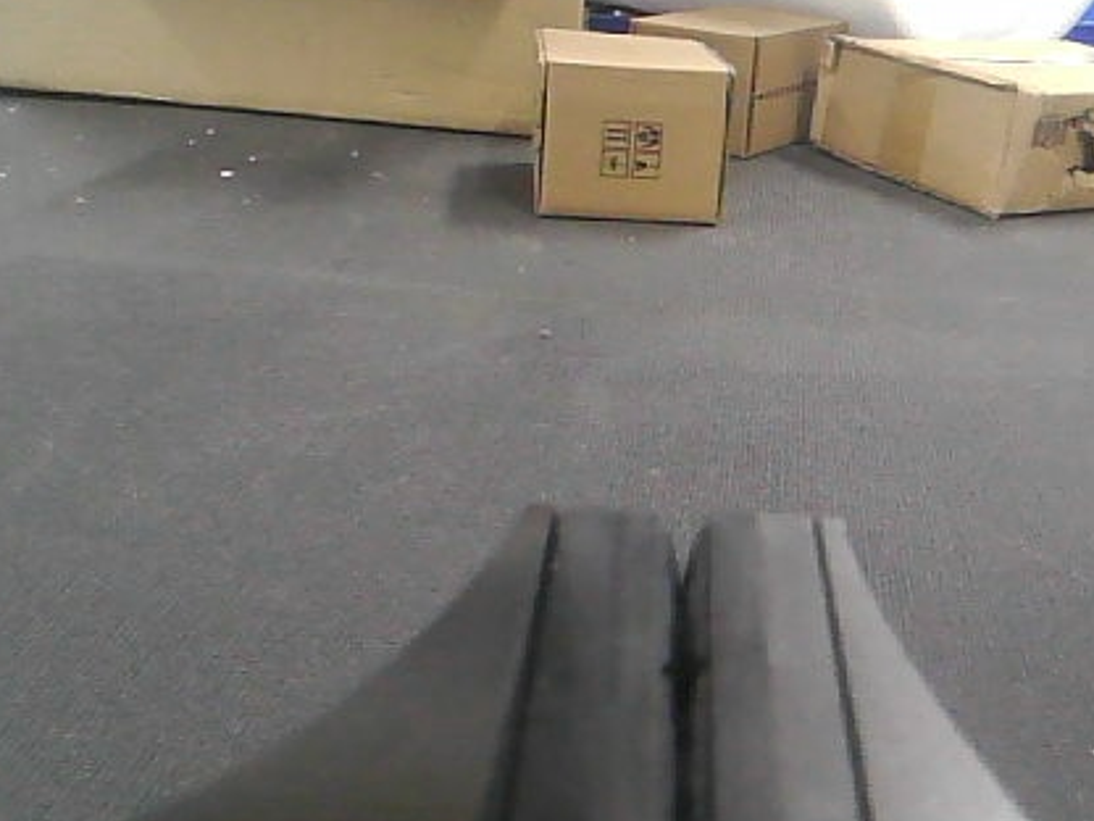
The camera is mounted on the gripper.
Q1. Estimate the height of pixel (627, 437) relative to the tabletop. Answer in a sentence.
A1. Its height is 0.0 cm.

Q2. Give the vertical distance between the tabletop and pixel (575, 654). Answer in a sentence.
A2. It's 15.7 cm up.

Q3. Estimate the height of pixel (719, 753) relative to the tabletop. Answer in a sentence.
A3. Its height is 15.8 cm.

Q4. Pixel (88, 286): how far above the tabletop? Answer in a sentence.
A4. Its height is 0.0 cm.

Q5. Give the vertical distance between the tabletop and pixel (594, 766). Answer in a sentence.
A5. It's 15.8 cm up.

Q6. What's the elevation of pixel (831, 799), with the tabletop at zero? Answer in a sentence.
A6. It's 15.9 cm up.

